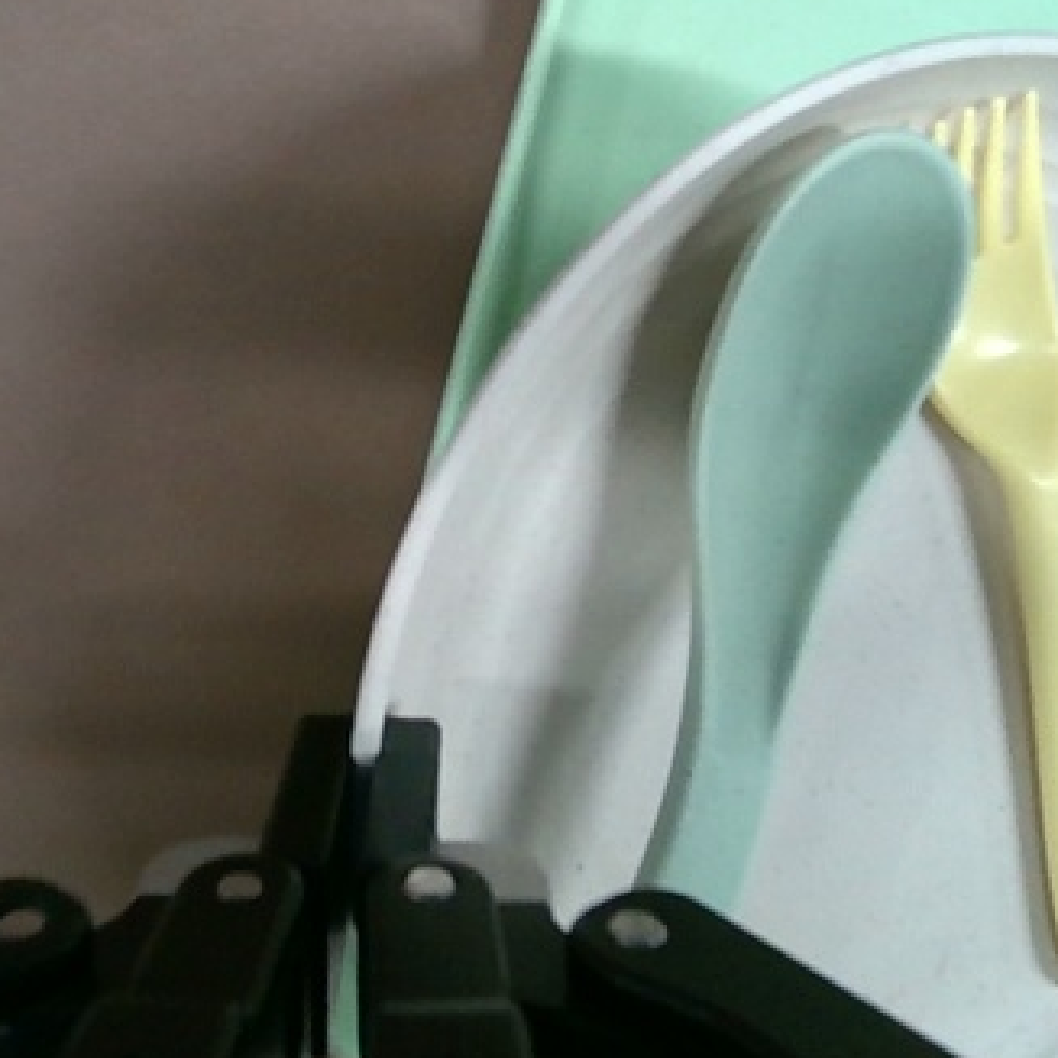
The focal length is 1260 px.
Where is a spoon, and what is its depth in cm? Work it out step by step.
Location: (839, 305)
Edge pixels: (677, 739), (905, 133)
Apparent span = √((905 − 677)² + (739 − 133)²) = 647 px
Real span ≈ 8.9 cm
Distance = focal length × real span ÷ apparent span = 1260 × 8.9 ÷ 647 = 17.3 cm
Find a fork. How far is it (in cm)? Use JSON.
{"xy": [998, 393], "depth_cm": 19.4}
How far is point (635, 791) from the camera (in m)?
0.190
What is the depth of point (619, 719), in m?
0.187
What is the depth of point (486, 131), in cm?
23.4
